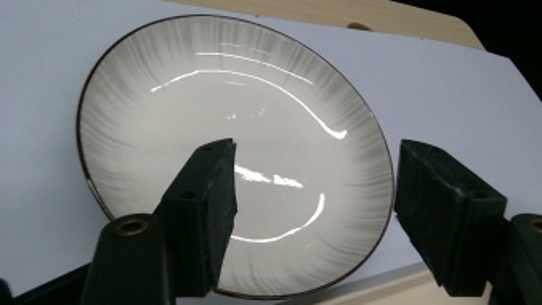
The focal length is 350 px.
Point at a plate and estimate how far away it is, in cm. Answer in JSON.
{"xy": [204, 79], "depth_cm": 22.9}
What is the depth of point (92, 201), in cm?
17.3
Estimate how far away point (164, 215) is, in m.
0.075
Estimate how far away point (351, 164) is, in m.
0.243
